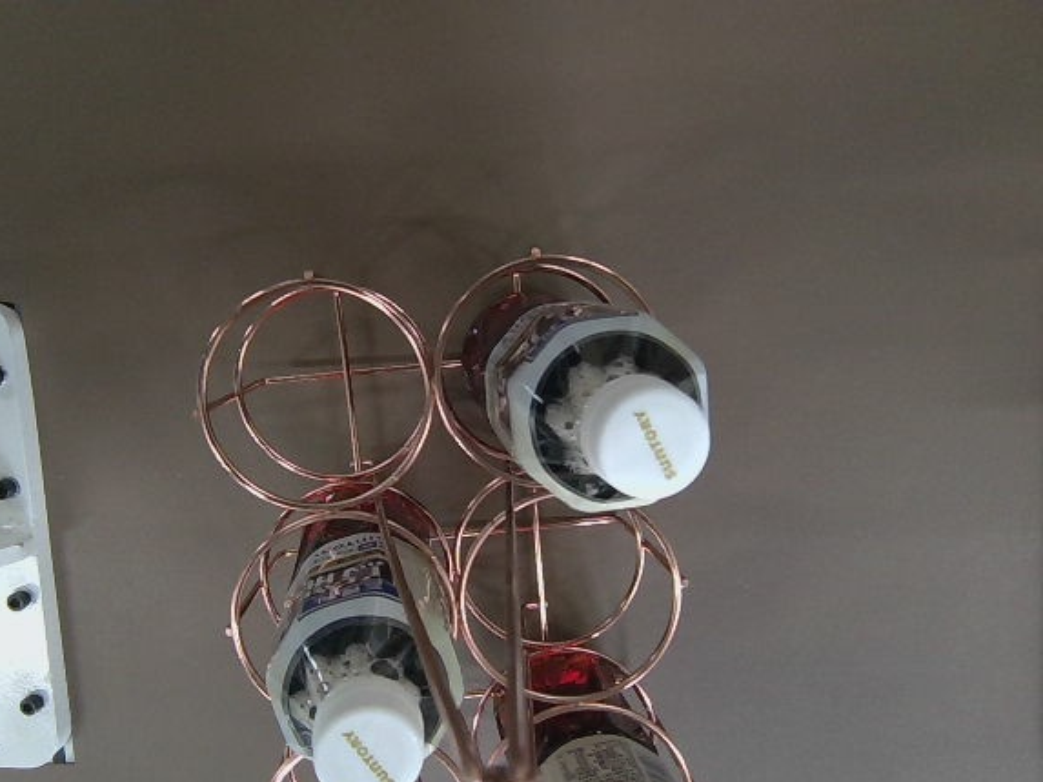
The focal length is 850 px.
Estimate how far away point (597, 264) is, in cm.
41.6
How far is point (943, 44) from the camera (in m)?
0.390
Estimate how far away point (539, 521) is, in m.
0.443
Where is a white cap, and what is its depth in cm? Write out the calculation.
Position in the image: (370, 750)
Edge pixels: (312, 741), (423, 741)
Apparent span = 423 - 312 = 111 px
Actual span ≈ 3.1 cm
Depth = focal length × actual span / apparent span = 850 × 3.1 / 111 = 23.7 cm
